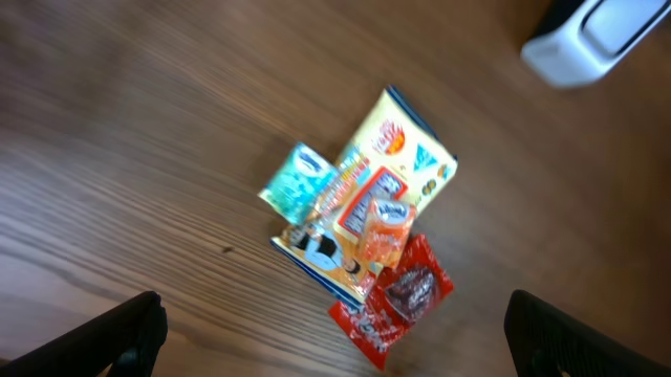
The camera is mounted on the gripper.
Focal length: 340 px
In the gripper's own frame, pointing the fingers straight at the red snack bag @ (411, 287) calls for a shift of 0.10 metres to the right and 0.23 metres down.
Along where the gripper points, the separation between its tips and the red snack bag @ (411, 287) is 0.26 metres.
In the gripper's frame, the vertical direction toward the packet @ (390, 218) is down.
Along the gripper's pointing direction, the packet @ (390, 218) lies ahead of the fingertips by 0.24 metres.
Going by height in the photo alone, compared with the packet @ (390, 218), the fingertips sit lower.
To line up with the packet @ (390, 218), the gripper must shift right.
